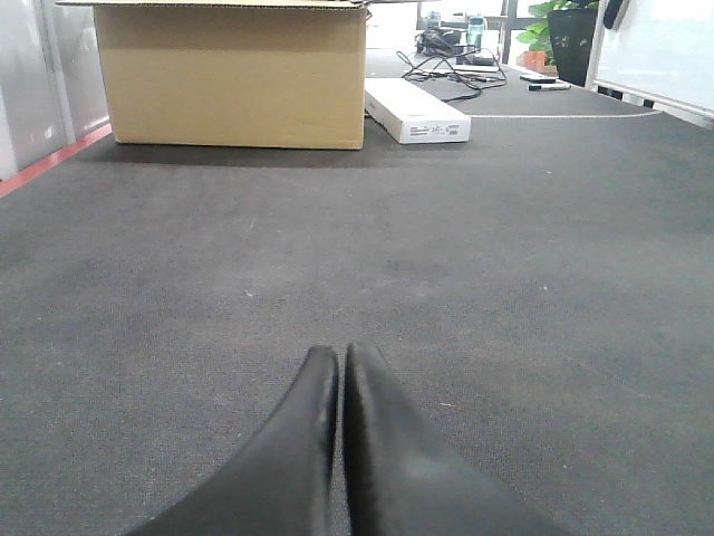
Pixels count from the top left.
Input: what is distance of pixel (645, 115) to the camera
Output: 1.355 meters
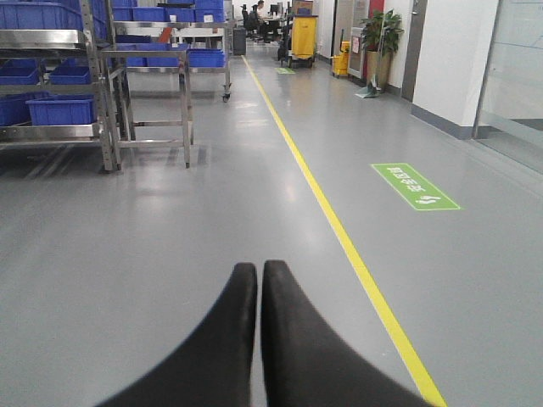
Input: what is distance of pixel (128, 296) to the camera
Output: 1.611 meters
